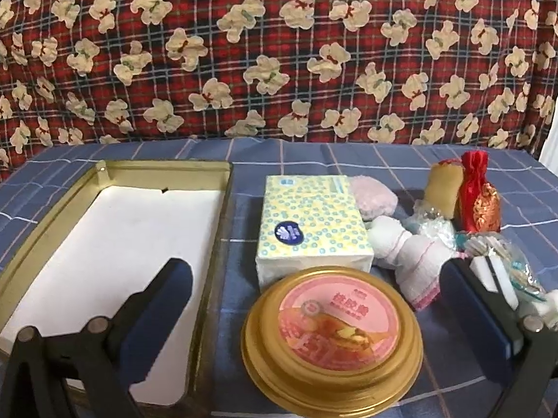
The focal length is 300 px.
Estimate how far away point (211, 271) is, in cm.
19.8
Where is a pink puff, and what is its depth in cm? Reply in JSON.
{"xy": [372, 196], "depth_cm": 34.0}
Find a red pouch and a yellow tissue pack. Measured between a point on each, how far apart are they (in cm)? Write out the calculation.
Red pouch: pixel (480, 201), depth ≈ 30.8 cm
Yellow tissue pack: pixel (311, 228), depth ≈ 24.5 cm
Difference across the image ≈ 19.5 cm
Depth difference = 30.8 - 24.5 = 6.3 cm
Total distance = √(difference across the image² + depth difference²) = √(19.5² + 6.3²) = 20.5 cm
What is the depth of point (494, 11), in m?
0.475
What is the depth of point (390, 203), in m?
0.347
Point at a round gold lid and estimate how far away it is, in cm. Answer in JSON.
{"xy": [331, 340], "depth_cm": 15.3}
